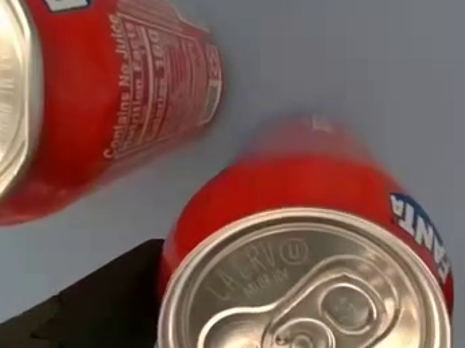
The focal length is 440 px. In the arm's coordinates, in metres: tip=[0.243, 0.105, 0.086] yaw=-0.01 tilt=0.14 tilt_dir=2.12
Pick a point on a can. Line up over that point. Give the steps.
Can: pixel (306, 275)
Going straight down, the gripper lands at: (329, 269)
Error right in the image ≈ -0.004 m
Error up in the image ≈ 0.011 m
Image right, in the arm's axes = (cos(yaw), sin(yaw)) = (cos(-0.01), sin(-0.01)) = (1.000, -0.010)
Image up, in the arm's axes = (-sin(yaw), cos(yaw)) = (0.010, 1.000)
Move = error right * image right + error up * image up = -0.004 * (1.000, -0.010) + 0.011 * (0.010, 1.000) = (-0.004, 0.011) m
New position = tip + move = (0.243, 0.105) + (-0.004, 0.011) = (0.239, 0.116) m
Length of the move = sqrt((-0.004)^2 + 0.011^2) = 0.012 m
Lined up already (within 0.02 m)? 0.012 < 0.02, so yes
